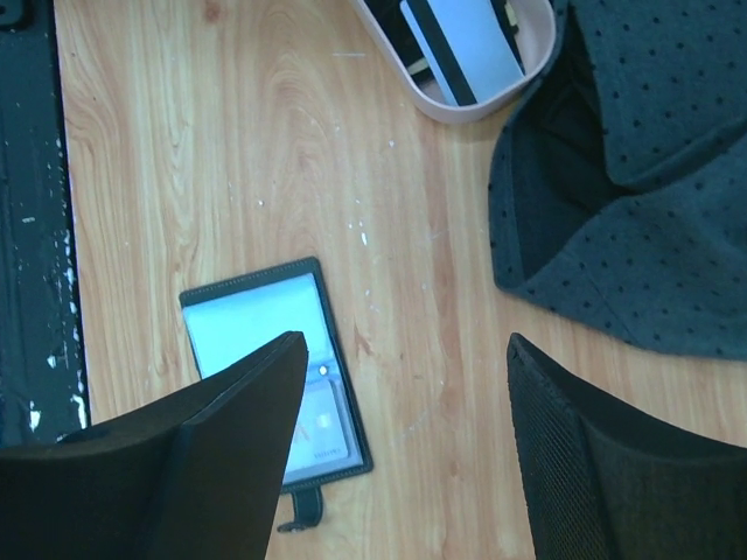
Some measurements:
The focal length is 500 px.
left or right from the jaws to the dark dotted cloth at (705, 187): right
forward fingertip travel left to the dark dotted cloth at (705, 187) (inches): 5.4
